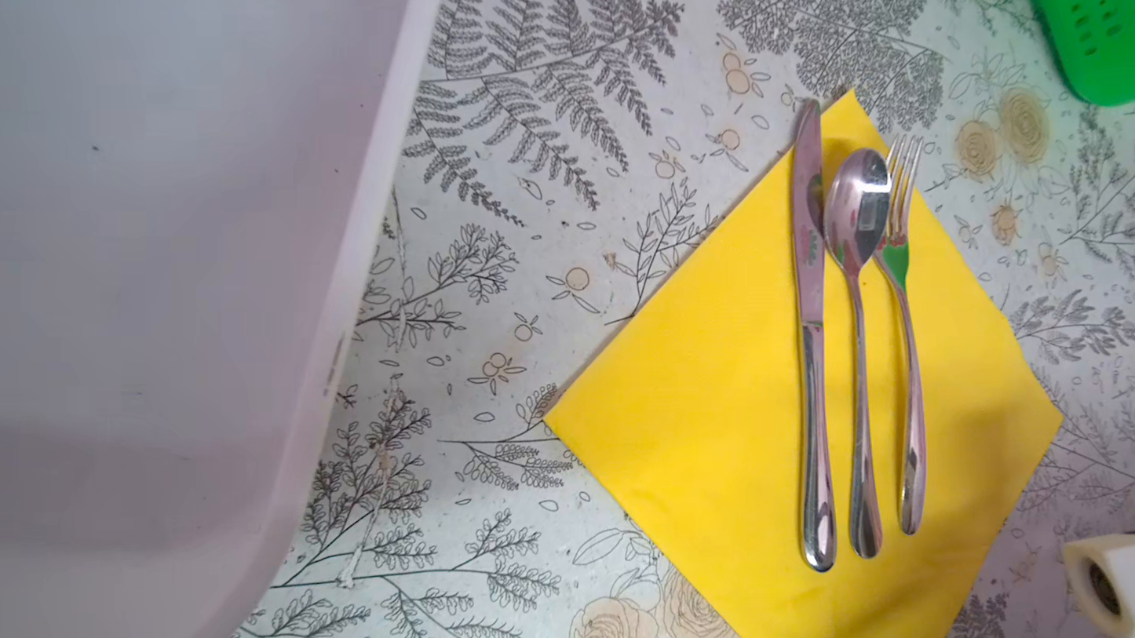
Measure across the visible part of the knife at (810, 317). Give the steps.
Real span ≈ 18.9 cm
Edge pixels: (803, 103), (820, 570)
Span in pixels = sqrt((820 - 803)^2 + (570 - 103)^2) = 467 px
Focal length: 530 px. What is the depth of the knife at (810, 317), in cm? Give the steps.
Distance from the camera = focal length * real span / span in pixels = 530 * 18.9 / 467 = 21.4 cm
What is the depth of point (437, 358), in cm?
17.6
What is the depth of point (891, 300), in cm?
24.4
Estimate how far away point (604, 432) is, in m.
0.19
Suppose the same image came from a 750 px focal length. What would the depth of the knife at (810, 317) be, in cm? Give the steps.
Distance from the camera = focal length * real span / span in pixels = 750 * 18.9 / 467 = 30.4 cm
